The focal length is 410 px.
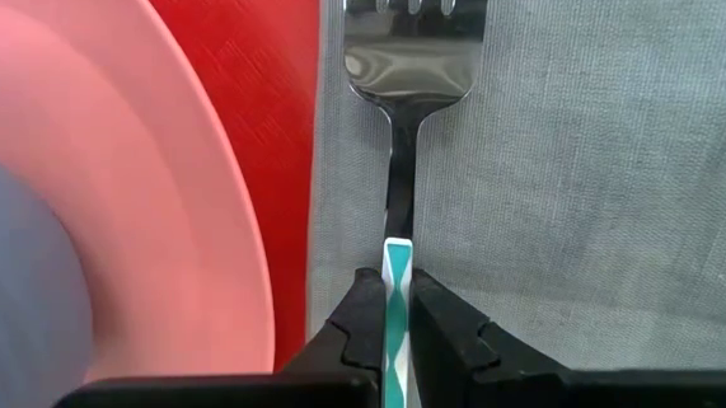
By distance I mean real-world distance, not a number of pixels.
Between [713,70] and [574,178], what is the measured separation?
0.030m

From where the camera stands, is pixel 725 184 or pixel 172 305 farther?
pixel 172 305

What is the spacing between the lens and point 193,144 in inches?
4.49

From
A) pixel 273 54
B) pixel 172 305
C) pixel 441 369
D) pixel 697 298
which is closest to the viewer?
pixel 441 369

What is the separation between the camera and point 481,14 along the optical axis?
0.280 ft

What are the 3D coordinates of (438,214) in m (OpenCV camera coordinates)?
(0.019, 0.003, 0.103)

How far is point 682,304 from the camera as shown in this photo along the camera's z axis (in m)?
0.093

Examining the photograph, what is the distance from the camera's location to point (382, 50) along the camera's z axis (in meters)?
0.091

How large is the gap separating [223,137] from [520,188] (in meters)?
0.072

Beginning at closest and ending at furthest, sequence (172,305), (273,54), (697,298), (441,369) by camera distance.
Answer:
1. (441,369)
2. (697,298)
3. (273,54)
4. (172,305)

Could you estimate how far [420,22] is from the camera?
8.8 cm

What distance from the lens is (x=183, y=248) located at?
5.57 inches

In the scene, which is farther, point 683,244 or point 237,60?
point 237,60

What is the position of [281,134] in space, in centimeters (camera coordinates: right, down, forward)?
(-2.3, -2.0, 11.9)

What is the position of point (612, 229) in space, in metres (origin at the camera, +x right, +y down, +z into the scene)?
(0.056, 0.006, 0.092)

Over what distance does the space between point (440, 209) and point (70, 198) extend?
5.32 inches

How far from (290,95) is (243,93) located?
15mm

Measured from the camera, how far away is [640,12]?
7.8cm

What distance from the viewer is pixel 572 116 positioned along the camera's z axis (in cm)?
8.8

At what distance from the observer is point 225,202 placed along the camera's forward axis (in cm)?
11.4

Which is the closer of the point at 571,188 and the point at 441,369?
the point at 441,369

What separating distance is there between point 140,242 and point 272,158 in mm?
65
